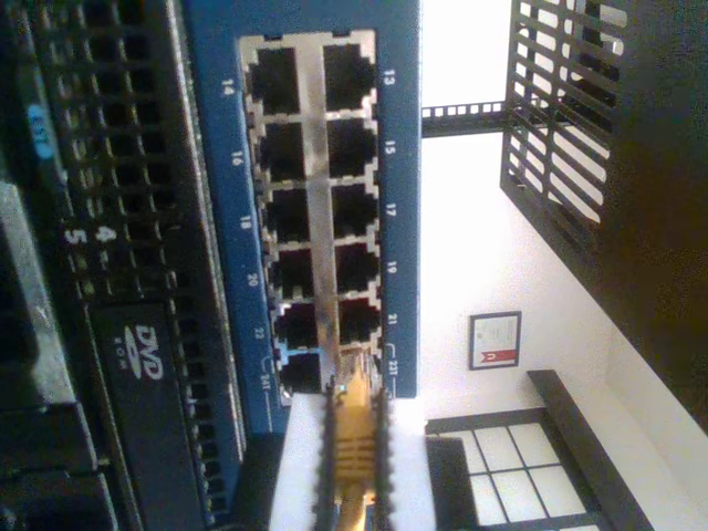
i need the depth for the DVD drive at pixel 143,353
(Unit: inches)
5.6 inches.

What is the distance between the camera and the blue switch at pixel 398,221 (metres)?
0.148 metres.

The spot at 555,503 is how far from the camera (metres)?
4.652 metres.

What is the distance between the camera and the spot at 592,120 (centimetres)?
42.3 centimetres.

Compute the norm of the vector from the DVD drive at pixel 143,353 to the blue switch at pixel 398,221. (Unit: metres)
0.061 metres.

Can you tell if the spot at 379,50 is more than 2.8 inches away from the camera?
Yes.

